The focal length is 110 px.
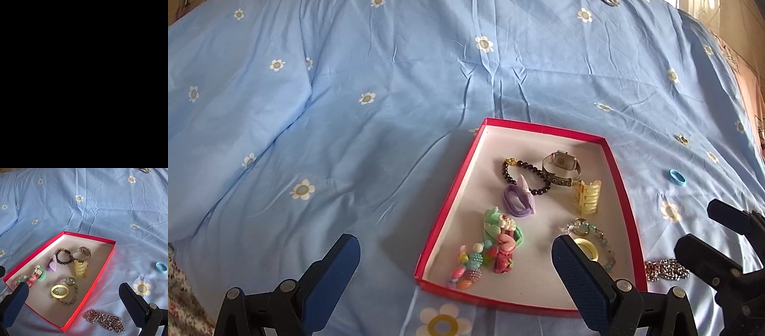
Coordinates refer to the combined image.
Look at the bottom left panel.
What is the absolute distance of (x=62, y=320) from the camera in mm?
166

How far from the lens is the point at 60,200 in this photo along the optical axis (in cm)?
57.7

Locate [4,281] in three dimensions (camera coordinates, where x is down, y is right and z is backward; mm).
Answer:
(79, -207, -221)

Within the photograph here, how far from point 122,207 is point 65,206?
31.6cm

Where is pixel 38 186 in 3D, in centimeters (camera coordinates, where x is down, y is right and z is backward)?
(-45.7, -30.3, -59.9)

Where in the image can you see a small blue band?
(161,267)

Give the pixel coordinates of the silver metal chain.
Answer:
(104, 321)

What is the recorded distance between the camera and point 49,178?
555mm

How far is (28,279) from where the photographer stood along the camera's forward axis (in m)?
0.244

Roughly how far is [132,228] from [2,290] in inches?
20.35

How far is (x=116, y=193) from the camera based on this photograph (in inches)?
19.72

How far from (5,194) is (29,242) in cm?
62.9

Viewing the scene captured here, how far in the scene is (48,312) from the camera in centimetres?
18.1

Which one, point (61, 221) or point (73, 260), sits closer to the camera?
point (73, 260)

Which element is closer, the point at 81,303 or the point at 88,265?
the point at 81,303

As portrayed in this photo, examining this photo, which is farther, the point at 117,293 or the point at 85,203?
the point at 85,203

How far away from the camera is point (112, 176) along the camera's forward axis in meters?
0.480

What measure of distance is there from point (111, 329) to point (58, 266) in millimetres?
212

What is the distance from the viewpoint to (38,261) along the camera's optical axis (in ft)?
1.035
